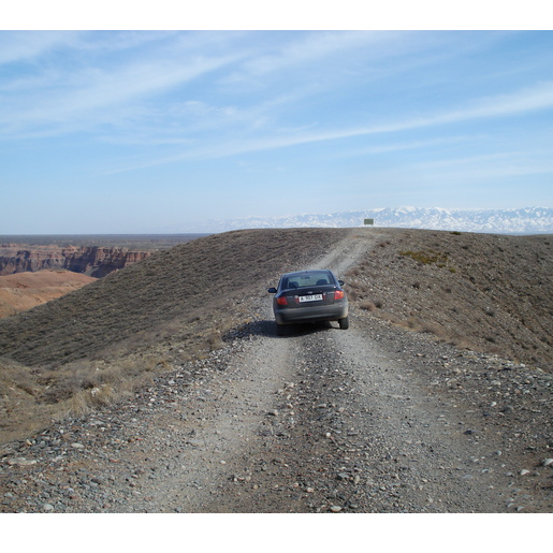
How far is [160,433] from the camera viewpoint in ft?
22.1

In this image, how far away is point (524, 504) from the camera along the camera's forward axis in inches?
167

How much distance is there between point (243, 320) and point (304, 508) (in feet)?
39.3

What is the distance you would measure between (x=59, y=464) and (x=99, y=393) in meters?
3.52

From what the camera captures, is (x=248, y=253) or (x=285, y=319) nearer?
(x=285, y=319)

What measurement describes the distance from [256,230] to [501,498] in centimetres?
4771

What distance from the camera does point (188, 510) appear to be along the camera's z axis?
15.0ft

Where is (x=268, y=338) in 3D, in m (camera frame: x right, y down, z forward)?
(-0.20, 1.67, 13.16)

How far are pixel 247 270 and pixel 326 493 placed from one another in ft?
95.2

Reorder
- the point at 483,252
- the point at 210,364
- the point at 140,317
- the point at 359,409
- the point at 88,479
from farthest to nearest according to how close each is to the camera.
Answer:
the point at 483,252
the point at 140,317
the point at 210,364
the point at 359,409
the point at 88,479

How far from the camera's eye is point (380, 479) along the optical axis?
4.92m

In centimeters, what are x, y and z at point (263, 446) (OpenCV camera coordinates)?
(-16, 212, 617)

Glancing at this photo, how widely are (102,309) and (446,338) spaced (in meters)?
28.7

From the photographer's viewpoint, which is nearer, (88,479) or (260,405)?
(88,479)

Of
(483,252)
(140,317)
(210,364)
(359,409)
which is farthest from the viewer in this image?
(483,252)

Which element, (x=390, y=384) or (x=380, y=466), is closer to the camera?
(x=380, y=466)

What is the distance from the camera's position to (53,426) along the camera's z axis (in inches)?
291

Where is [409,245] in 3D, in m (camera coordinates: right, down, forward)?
(9.42, -2.20, 34.58)

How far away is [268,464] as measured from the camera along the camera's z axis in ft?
18.2

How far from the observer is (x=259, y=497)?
15.5ft

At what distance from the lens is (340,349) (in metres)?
11.3

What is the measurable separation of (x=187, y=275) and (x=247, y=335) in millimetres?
25632

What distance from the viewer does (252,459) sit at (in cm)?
574
